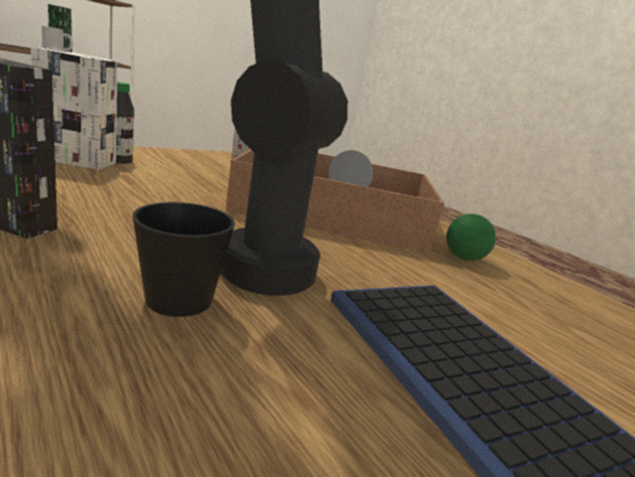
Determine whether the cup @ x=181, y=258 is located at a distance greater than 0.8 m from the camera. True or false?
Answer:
false
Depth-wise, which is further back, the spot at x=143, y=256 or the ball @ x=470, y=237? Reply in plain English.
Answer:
Of the spot at x=143, y=256 and the ball @ x=470, y=237, the more distant from the viewpoint is the ball @ x=470, y=237.
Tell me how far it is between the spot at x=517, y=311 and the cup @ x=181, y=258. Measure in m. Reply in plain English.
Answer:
A straight line from the spot at x=517, y=311 to the cup @ x=181, y=258 would be 0.372 m long.
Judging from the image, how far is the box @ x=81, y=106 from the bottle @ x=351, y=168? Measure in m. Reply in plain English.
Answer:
The distance of the box @ x=81, y=106 from the bottle @ x=351, y=168 is about 0.427 m.
